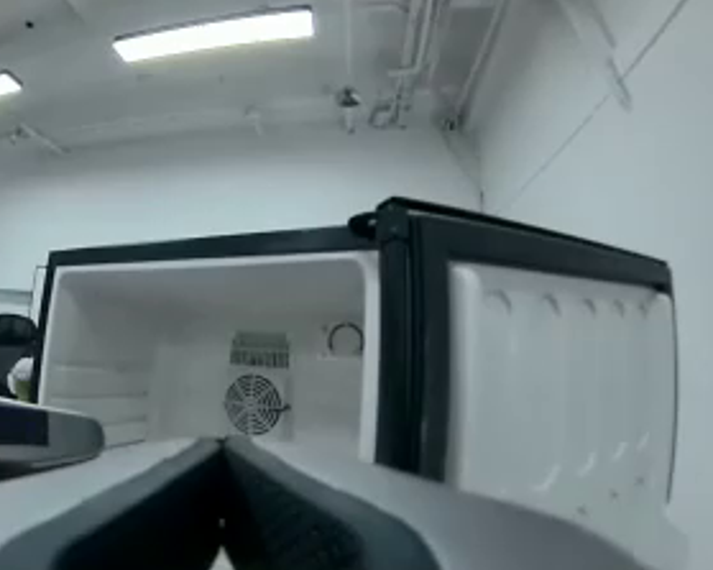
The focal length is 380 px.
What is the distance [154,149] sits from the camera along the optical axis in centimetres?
318.4

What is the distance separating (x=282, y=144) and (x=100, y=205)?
1850 mm

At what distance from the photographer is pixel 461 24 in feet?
8.017

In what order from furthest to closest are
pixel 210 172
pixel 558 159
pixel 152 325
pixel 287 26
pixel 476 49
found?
pixel 210 172 → pixel 476 49 → pixel 558 159 → pixel 287 26 → pixel 152 325

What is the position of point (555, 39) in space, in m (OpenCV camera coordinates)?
(1.154, -1.253, 1.879)

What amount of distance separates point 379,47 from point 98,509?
3143 mm

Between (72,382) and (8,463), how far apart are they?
13.15 inches

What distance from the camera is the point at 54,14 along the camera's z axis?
183.6 cm

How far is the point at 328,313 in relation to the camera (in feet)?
1.669

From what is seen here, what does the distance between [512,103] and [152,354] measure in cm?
273.0

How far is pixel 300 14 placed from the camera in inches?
69.75

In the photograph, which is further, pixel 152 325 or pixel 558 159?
pixel 558 159

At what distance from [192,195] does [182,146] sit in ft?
1.789

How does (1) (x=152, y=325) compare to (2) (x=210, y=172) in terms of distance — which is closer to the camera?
(1) (x=152, y=325)

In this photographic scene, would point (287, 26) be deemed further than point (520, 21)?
No

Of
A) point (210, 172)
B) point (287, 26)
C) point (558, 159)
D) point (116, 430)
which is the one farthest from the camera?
point (210, 172)

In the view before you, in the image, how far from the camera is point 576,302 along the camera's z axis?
34.3 centimetres

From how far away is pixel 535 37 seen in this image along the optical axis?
205.6 centimetres

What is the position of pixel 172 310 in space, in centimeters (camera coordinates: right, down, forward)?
(-27.7, 4.4, 54.7)

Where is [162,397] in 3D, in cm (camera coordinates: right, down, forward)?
(-28.3, 17.9, 52.9)

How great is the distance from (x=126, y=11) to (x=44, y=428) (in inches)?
121.41

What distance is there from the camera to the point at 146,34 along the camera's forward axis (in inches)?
66.96

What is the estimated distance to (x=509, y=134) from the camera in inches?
102.26
